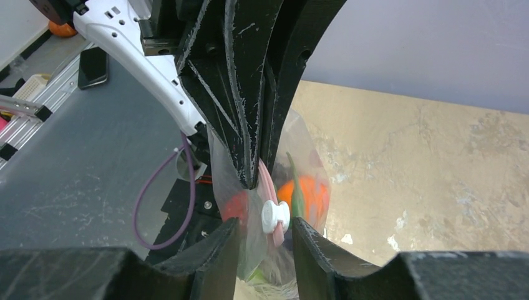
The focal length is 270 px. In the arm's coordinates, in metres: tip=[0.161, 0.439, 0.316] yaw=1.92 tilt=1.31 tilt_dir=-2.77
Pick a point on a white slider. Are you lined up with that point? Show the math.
White slider: pixel (274, 215)
Spot straight below the gripper: (265, 220)
Error right in the picture ≈ 0.006 m
Error up in the picture ≈ -0.005 m
Picture right, in the arm's axes = (cos(yaw), sin(yaw)) = (cos(1.92), sin(1.92)) = (-0.342, 0.940)
Picture up, in the arm's axes = (-sin(yaw), cos(yaw)) = (-0.940, -0.342)
Move = error right · picture right + error up · picture up = 0.006 · (-0.342, 0.940) + (-0.005) · (-0.940, -0.342) = (0.003, 0.007) m
Goal = tip + move = (0.161, 0.439) + (0.003, 0.007) = (0.164, 0.446) m
Length of the move = √(0.003² + 0.007²) = 0.008 m
Lined up (within 0.02 m)? 0.008 < 0.02, so yes
